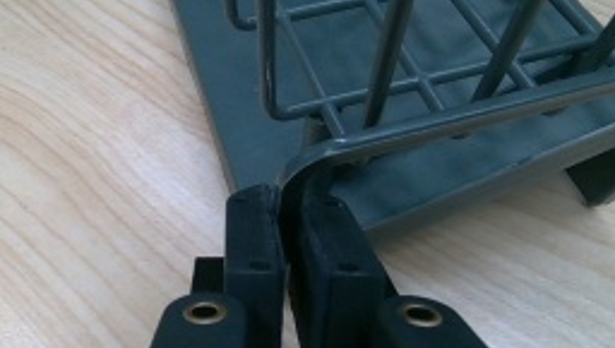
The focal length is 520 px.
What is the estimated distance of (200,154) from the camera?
150mm

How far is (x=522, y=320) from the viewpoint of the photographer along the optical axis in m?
0.129

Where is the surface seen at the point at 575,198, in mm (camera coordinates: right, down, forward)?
(71, 7, 150)

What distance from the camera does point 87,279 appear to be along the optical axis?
0.413 ft

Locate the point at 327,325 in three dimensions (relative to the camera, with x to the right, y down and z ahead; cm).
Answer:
(0.3, 2.1, 7.4)

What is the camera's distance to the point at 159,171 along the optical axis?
0.146 metres

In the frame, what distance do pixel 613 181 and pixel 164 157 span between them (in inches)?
4.55

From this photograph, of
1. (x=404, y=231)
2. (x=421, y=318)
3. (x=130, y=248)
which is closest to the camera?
(x=421, y=318)

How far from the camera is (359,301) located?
0.073 m

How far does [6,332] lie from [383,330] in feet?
0.320

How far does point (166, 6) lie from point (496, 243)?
0.134 meters

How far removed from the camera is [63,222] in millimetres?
134

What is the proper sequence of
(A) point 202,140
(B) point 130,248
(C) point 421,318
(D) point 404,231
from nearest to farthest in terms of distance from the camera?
1. (C) point 421,318
2. (D) point 404,231
3. (B) point 130,248
4. (A) point 202,140

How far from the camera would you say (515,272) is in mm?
136

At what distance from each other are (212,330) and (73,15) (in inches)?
6.16

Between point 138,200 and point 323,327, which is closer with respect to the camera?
point 323,327

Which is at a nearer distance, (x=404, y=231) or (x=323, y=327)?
(x=323, y=327)

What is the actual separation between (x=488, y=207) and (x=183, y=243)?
8.2 centimetres

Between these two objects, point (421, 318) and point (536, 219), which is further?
point (536, 219)

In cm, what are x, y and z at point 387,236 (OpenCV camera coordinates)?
(1.6, 1.3, 10.8)

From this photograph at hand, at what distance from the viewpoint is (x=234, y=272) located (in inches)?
2.93

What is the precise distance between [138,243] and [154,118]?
43mm

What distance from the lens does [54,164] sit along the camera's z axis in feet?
0.474
